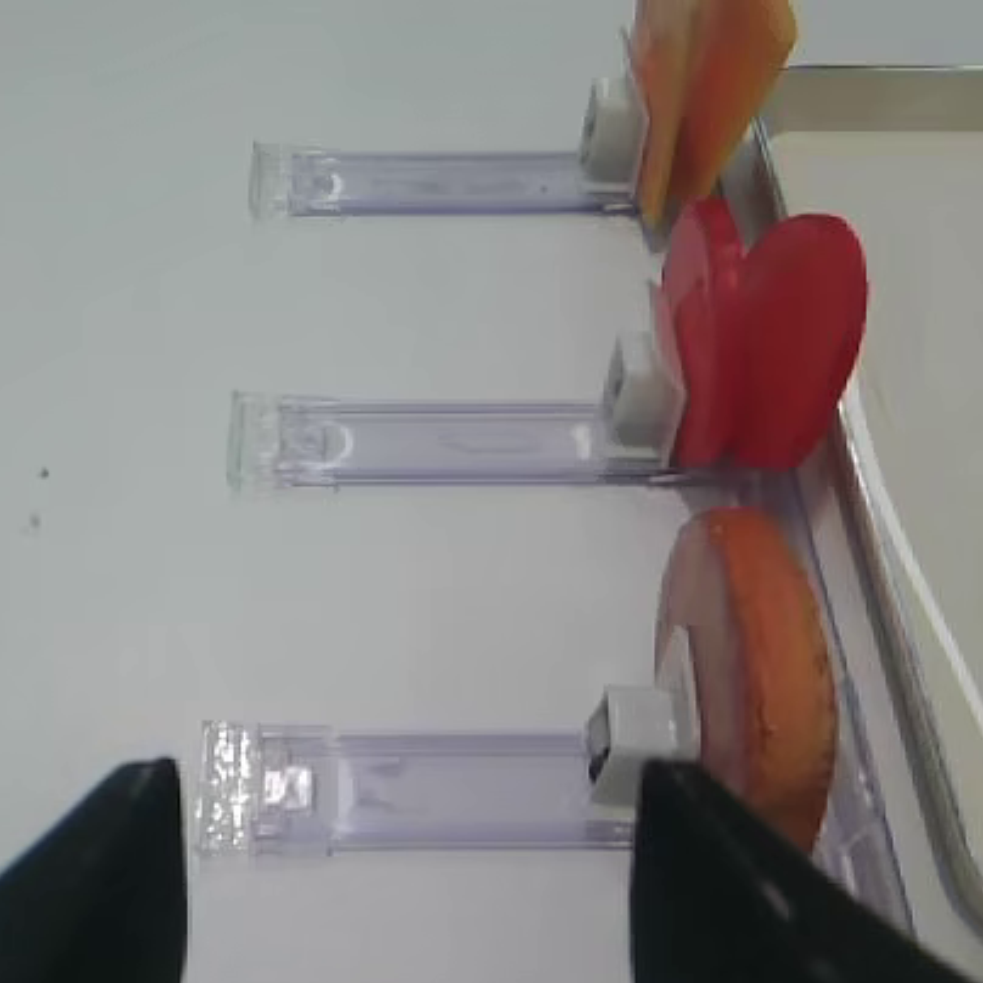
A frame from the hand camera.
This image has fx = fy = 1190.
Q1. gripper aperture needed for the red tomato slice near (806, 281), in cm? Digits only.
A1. 3.0

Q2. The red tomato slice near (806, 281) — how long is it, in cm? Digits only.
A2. 7.1

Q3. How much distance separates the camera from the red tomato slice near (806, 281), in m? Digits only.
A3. 0.333

